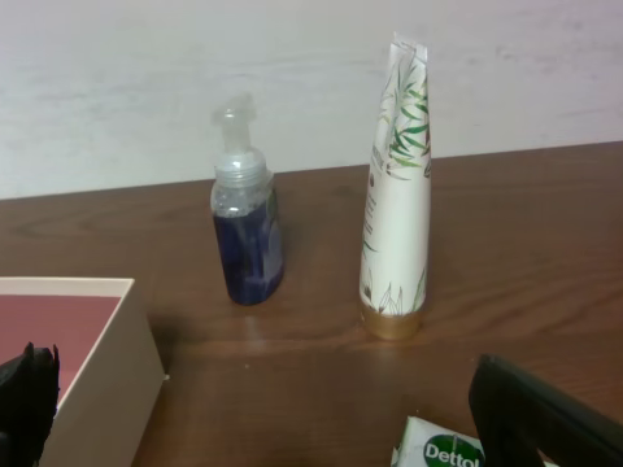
- In which direction, rightward or leftward from the camera, would a sideways sweep of the small green-and-white Dettol packet near (435, 446) bring it into contact with the bottle near (244, 201)? Answer in JSON.
- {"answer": "leftward"}
- Sweeping the small green-and-white Dettol packet near (435, 446) closer to the bottle near (244, 201): fingers go on which side of the small green-and-white Dettol packet near (435, 446), right or left, in the camera view? Answer in JSON.
- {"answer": "right"}
- Taking image rows numbered from the top, is the row of the bottle near (244, 201) minus the row of the small green-and-white Dettol packet near (435, 446) negative or positive? Answer in JSON.
- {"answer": "negative"}
